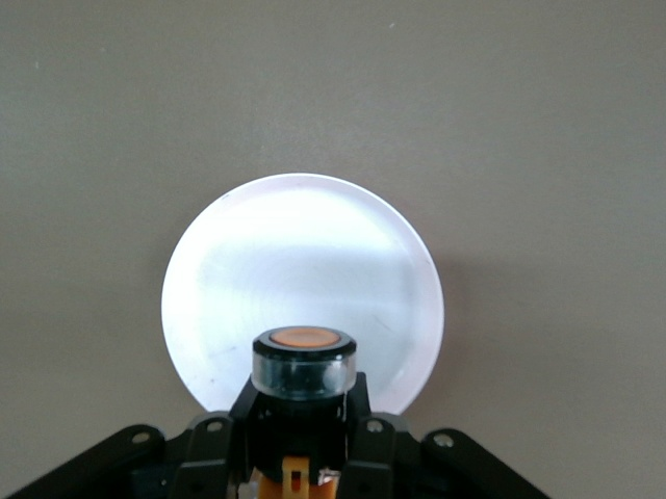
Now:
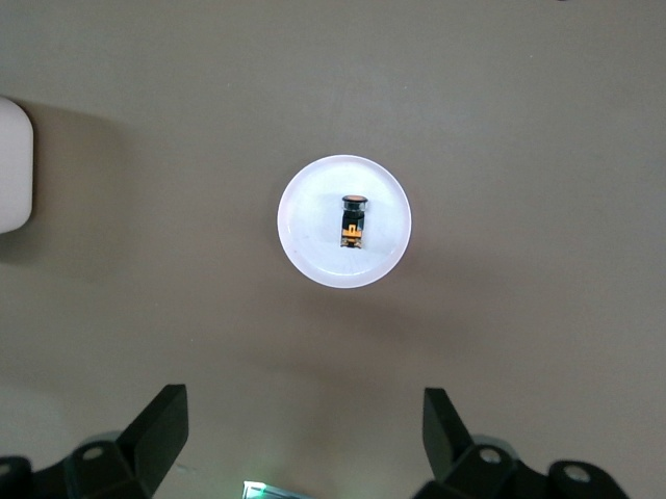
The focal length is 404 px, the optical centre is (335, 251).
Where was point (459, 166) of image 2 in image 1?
[521, 170]
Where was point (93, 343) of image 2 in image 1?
out of view
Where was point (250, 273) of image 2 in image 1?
hidden
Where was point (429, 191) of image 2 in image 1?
[466, 227]
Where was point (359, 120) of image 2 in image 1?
[306, 101]
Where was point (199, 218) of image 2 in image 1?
[15, 336]
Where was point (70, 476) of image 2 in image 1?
on the gripper
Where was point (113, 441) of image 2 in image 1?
on the gripper
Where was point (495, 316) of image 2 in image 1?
[635, 460]
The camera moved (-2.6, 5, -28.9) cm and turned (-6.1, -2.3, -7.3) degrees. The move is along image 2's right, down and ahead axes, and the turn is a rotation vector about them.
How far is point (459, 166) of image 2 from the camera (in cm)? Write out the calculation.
Same point in image 1: (521, 170)
Lens distortion: small
With the camera's turn undone = (521, 170) rotated by (6.1, 2.3, 7.3) degrees = (558, 149)
Shift in x = 558 - 459 = 99 px
Pixels from centre = 558 - 335 = 223 px
Depth = (focal length × move right - pixels from centre × move ahead) / shift = (404 × (-2.6) - 223 × (-28.9)) / 99 = (-1050.4 - (-6444.7)) / 99 = 5394.3 / 99 = 54.5 cm
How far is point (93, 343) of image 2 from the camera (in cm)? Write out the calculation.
Same point in image 1: out of view, so can't triangulate
Depth ≈ 66.0 cm
